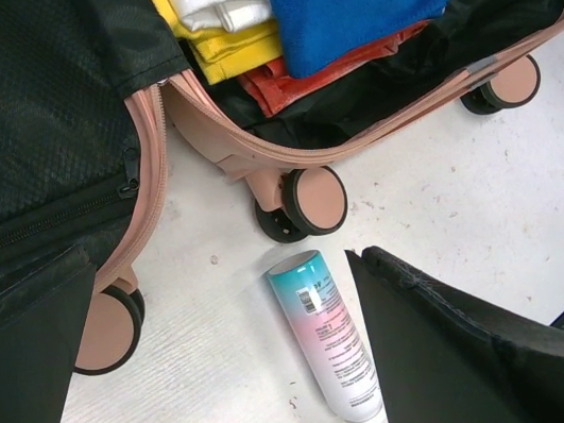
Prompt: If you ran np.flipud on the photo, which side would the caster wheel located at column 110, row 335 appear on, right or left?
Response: left

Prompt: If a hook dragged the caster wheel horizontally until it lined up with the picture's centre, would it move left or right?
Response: right

